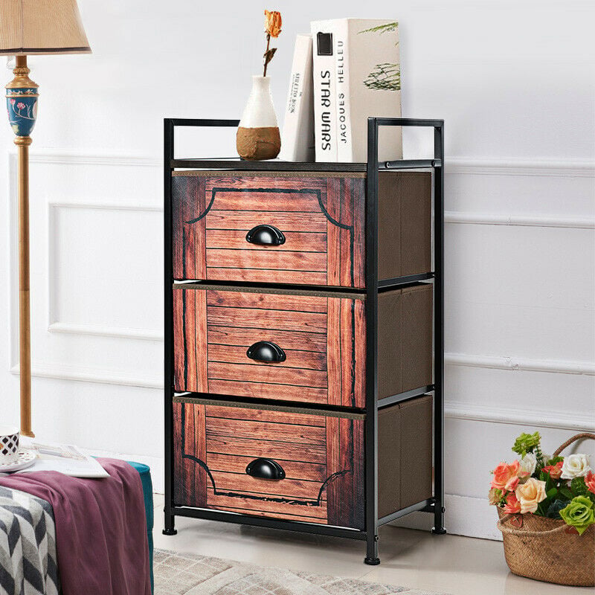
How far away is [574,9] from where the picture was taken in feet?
16.3

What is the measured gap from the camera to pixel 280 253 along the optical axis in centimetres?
484

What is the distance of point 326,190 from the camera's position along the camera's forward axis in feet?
15.4

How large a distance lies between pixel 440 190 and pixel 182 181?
2.29ft

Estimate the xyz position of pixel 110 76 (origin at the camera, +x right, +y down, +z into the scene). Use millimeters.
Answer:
(-590, -696, 5999)

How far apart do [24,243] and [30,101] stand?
45 centimetres

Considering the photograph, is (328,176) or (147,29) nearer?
(328,176)

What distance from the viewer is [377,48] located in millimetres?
4979

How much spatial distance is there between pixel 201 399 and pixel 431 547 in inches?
29.2

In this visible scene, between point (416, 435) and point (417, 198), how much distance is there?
64 cm

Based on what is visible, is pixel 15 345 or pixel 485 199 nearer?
pixel 485 199

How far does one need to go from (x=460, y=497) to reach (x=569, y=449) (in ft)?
1.36

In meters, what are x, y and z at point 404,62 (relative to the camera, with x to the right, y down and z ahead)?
(0.30, -0.66, 5.30)

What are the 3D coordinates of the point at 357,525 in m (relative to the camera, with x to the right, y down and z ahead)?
(0.15, 0.57, 4.78)

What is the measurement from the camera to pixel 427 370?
17.2 ft

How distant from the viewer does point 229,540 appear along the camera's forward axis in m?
5.24

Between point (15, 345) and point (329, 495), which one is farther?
point (15, 345)

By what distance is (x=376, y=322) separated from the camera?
15.3ft

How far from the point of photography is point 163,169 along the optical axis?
5.29 meters

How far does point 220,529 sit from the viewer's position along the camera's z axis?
5.43 meters

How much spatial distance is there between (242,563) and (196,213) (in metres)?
0.93
